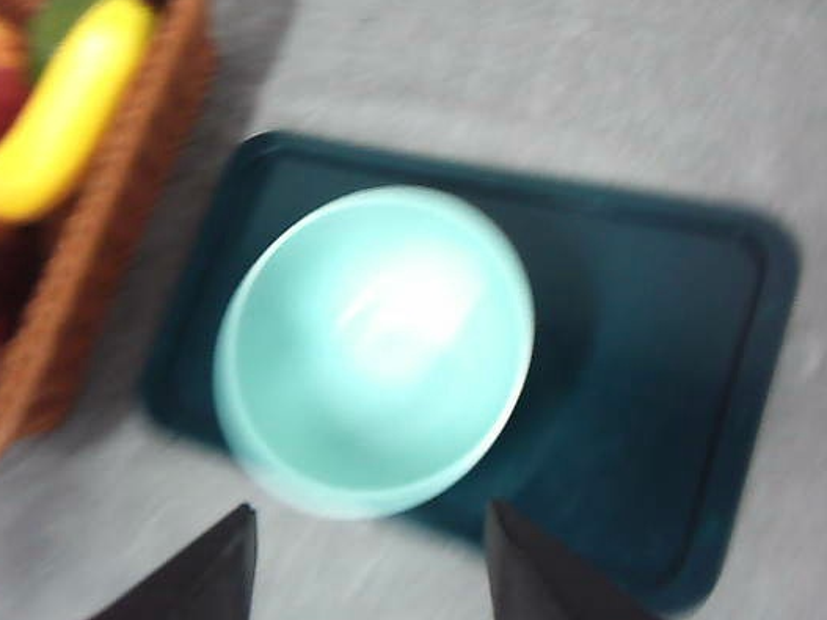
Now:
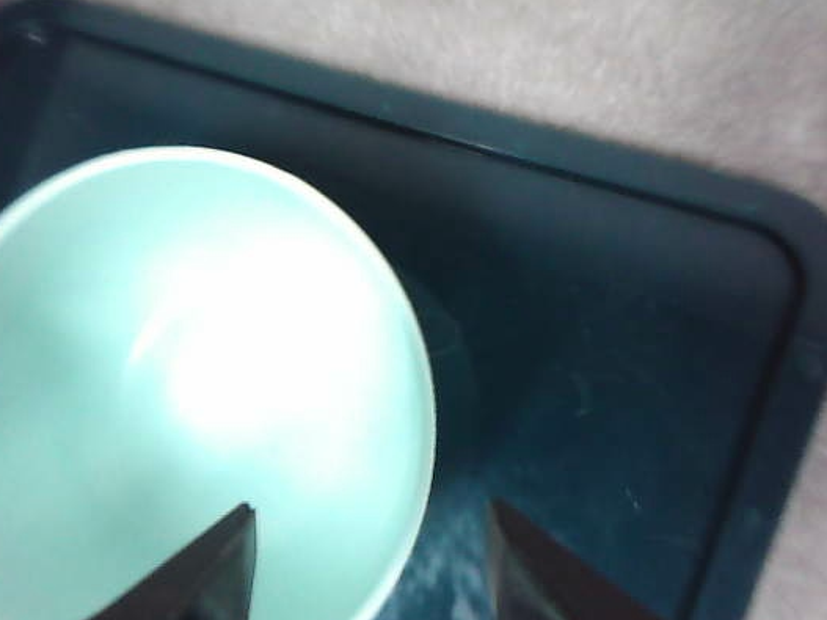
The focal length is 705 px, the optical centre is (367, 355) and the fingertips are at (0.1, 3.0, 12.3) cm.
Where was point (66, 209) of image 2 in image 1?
[306, 238]
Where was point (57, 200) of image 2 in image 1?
[300, 233]
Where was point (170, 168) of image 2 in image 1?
[371, 207]
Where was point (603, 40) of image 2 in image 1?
[627, 131]
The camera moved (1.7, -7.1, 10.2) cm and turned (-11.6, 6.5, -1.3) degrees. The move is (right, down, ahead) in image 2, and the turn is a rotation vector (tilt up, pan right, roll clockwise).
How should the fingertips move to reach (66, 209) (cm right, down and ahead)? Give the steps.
Same point in image 1: (306, 238)
Lens distortion: small
With the camera's turn undone = (306, 238) rotated by (11.6, -6.5, 1.3) degrees = (223, 78)
Parallax in x = 223 - 66 = 157 px
Pixels from centre = 223 - 367 = -144 px
Depth = (focal length * move right - pixels from centre * move ahead) / parallax = (705 * 1.7 - (-144) * 10.2) / 157 = (1198.5 - (-1468.8)) / 157 = 2667.3 / 157 = 17.0 cm
Right of the camera = (x - centre x) * depth / focal length = (66 - 367) * 17.0 / 705 = -7.3 cm
Down from the camera = (y - centre y) * depth / focal length = (209 - 355) * 17.0 / 705 = -3.5 cm
Offset = (right, down, depth) - fingertips = (-7.3, -3.5, 17.0) - (0.1, 3.0, 12.3) = (-7.4, -6.5, 4.7) cm
Between the fingers? no
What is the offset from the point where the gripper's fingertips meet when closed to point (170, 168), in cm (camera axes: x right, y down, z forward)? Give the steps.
Same point in image 1: (371, 207)
Lens distortion: small
With the camera's turn undone = (371, 207) rotated by (11.6, -6.5, 1.3) degrees = (293, 47)
Parallax in x = 293 - 170 = 123 px
Pixels from centre = 293 - 367 = -74 px
Depth = (focal length * move right - pixels from centre * move ahead) / parallax = (705 * 1.7 - (-74) * 10.2) / 123 = (1198.5 - (-754.8)) / 123 = 1953.3 / 123 = 15.9 cm
Right of the camera = (x - centre x) * depth / focal length = (170 - 367) * 15.9 / 705 = -4.4 cm
Down from the camera = (y - centre y) * depth / focal length = (168 - 355) * 15.9 / 705 = -4.2 cm
Offset = (right, down, depth) - fingertips = (-4.4, -4.2, 15.9) - (0.1, 3.0, 12.3) = (-4.5, -7.2, 3.6) cm
Between the fingers? no
